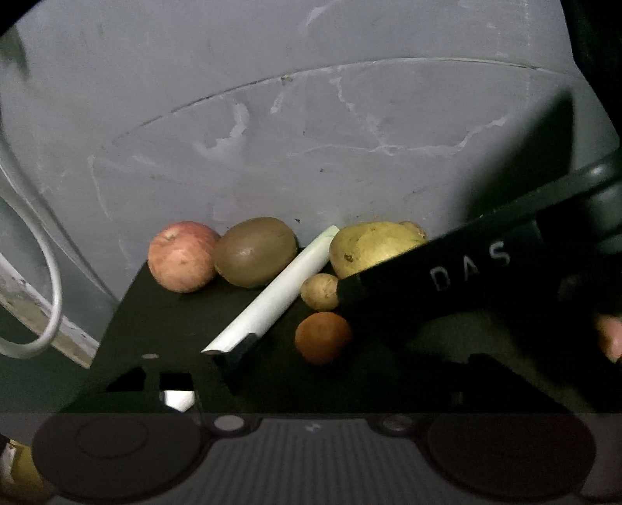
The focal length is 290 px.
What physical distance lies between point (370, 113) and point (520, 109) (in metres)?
0.094

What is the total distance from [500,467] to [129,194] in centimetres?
31.9

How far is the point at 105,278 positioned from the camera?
1.361 feet

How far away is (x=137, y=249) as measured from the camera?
0.315m

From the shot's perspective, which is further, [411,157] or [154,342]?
[154,342]

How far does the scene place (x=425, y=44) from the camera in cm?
10.9

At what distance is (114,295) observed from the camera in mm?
454

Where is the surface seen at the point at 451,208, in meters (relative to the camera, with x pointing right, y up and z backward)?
(0.099, 0.042, -0.190)

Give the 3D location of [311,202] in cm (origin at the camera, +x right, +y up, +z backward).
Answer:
(-0.3, 4.8, -21.4)

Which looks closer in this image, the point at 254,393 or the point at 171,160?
the point at 254,393

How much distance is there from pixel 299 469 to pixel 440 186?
0.185 m

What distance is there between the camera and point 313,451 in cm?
4.9

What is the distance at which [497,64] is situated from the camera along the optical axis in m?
0.104

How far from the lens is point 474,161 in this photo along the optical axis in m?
0.157

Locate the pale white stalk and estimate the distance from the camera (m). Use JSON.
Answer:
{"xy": [268, 295], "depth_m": 0.193}

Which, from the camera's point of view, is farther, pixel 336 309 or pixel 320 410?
pixel 336 309

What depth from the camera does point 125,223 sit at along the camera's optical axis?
278mm

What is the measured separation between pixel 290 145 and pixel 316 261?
0.083 metres
